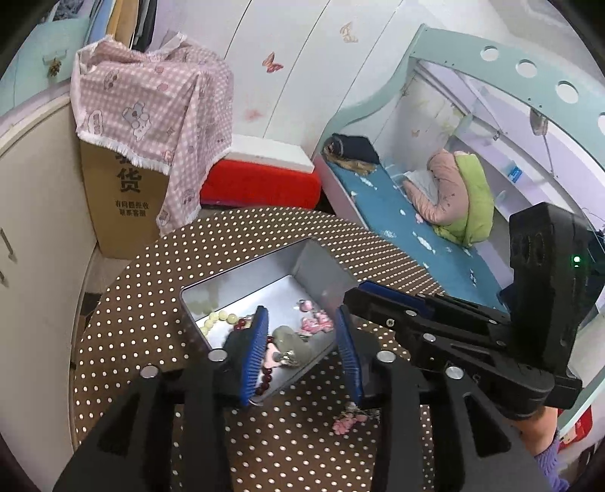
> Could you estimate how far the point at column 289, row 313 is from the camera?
The point at column 289, row 313 sits about 246 millimetres away.
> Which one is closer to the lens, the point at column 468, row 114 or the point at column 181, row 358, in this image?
The point at column 181, row 358 is in front.
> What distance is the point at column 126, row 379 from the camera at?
133 millimetres from the camera.
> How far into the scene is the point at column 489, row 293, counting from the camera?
Approximately 1149 millimetres.
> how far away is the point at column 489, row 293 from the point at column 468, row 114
roughly 1566 millimetres
